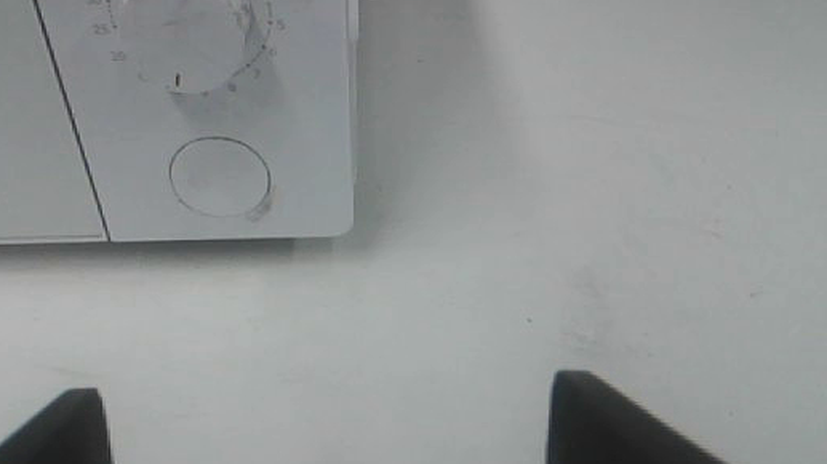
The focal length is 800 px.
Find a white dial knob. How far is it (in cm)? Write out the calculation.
Location: (184, 12)
Edge pixels: (120, 23), (251, 23)
Size in the image = 251 − 120 = 131 px
True size ≈ 3.7 cm
Depth = focal length × true size / size in the image = 800 × 3.7 / 131 = 22.6 cm
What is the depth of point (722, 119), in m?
0.39
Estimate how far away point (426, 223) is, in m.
0.33
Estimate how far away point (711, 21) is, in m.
0.47
